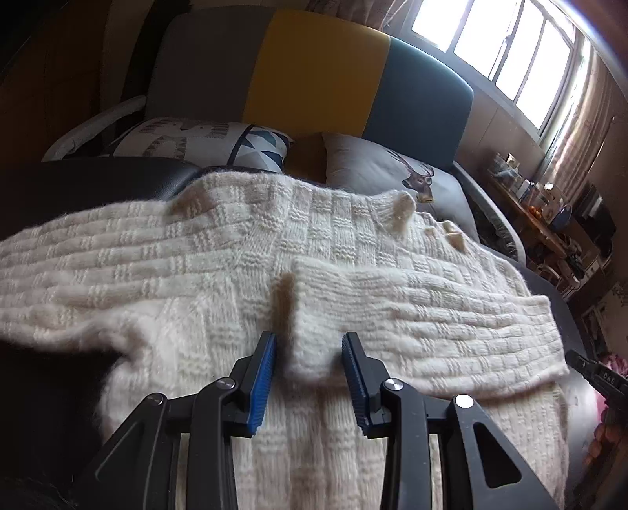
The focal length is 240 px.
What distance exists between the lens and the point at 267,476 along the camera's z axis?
0.255 ft

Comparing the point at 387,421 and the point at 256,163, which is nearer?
the point at 387,421

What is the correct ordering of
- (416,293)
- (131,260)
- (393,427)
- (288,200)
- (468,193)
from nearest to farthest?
(393,427) < (131,260) < (416,293) < (288,200) < (468,193)

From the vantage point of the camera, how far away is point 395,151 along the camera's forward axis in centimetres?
63.2

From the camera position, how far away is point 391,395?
0.072 m

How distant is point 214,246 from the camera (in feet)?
0.488

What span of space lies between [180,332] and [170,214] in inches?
3.89

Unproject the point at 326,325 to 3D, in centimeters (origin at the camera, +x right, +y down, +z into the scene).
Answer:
(0.9, 2.7, 12.7)

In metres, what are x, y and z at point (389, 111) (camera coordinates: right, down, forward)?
(0.251, -0.512, 0.612)

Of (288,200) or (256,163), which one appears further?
(256,163)

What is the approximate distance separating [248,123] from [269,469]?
0.725 m

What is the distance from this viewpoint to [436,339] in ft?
0.468

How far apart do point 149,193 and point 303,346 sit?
210 millimetres

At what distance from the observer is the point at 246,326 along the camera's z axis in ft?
0.403

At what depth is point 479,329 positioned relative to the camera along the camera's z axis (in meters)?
0.163

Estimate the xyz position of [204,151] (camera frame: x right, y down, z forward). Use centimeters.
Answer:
(-22.5, -26.3, 43.9)

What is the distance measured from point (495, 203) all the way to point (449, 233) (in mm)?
1165

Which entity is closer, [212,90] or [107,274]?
[107,274]

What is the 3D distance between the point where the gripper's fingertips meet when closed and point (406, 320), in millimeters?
64

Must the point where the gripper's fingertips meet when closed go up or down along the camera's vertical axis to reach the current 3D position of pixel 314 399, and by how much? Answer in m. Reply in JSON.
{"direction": "down", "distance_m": 0.027}

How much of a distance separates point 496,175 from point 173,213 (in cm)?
132.8

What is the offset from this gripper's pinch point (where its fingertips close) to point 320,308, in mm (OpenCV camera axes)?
(6, -16, 2)

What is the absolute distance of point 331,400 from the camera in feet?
0.359

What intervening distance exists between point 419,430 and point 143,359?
0.107 m

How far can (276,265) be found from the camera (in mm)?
152

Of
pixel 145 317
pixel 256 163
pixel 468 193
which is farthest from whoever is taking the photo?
pixel 468 193

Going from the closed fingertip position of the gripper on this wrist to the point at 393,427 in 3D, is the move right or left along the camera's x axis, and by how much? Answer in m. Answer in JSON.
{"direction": "right", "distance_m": 0.026}
